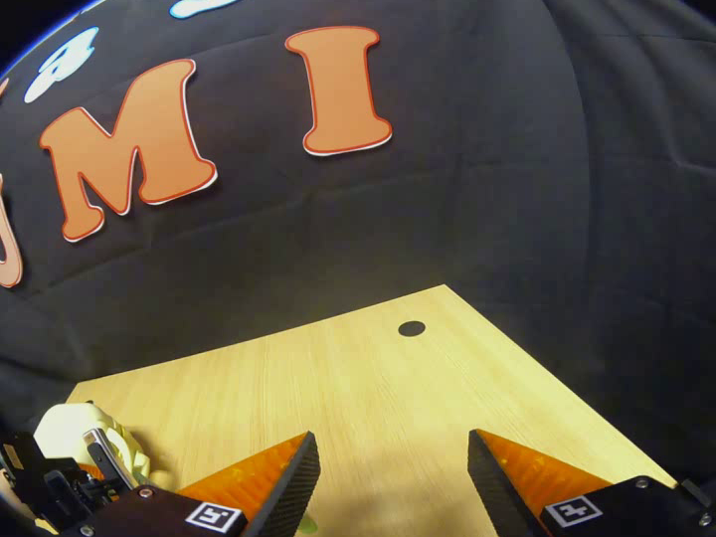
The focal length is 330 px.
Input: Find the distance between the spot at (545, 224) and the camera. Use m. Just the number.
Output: 0.654
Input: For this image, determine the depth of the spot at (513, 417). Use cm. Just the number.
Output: 35.5
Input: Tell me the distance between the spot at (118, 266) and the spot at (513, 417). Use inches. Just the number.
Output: 29.9
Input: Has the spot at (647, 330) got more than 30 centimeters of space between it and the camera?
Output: yes
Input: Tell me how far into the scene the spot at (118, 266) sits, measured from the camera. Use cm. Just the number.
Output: 52.4
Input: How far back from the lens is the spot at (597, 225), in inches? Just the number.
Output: 22.3
